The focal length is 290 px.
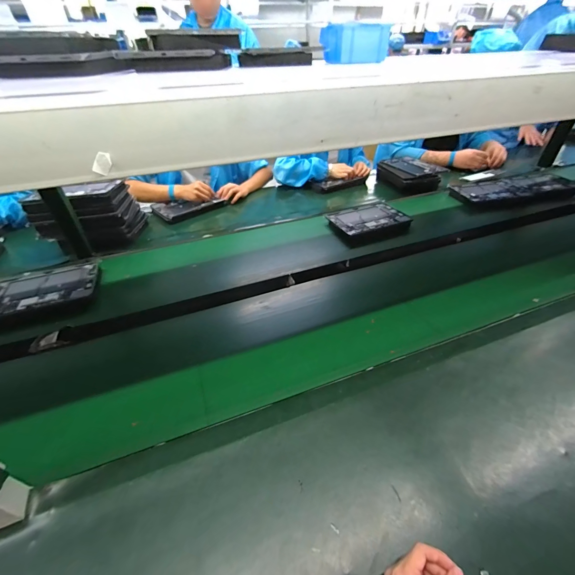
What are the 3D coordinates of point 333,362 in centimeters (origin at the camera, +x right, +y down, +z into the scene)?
(9.4, 15.3, 58.9)

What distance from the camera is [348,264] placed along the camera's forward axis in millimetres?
827

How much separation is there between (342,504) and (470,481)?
0.20 meters

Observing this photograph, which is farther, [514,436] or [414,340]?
[414,340]

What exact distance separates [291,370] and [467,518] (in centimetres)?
33.6

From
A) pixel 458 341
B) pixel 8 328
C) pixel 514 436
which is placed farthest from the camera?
pixel 8 328

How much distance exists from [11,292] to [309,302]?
76.9 cm

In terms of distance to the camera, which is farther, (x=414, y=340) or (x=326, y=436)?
(x=414, y=340)

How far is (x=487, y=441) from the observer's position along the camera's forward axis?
468 mm

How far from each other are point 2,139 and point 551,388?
2.634 feet

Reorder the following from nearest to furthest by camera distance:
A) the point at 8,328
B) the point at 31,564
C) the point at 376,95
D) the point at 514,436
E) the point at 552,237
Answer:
the point at 376,95, the point at 31,564, the point at 514,436, the point at 8,328, the point at 552,237

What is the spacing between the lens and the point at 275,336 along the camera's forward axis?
27.28 inches

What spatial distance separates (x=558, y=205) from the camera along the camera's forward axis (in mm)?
1029

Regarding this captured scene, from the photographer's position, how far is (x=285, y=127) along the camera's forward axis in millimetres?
246

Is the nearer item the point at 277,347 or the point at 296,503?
the point at 296,503

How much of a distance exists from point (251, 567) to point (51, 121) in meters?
0.50

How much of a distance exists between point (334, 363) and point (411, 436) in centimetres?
18.0

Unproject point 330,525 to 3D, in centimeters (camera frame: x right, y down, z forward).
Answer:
(5.8, 31.9, 38.8)

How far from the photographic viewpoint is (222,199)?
117.9 centimetres

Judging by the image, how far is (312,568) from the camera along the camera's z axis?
357 mm

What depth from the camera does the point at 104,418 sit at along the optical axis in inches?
19.83

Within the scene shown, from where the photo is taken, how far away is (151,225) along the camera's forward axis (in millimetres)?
1084

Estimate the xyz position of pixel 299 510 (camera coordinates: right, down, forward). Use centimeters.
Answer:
(1.7, 31.1, 40.3)
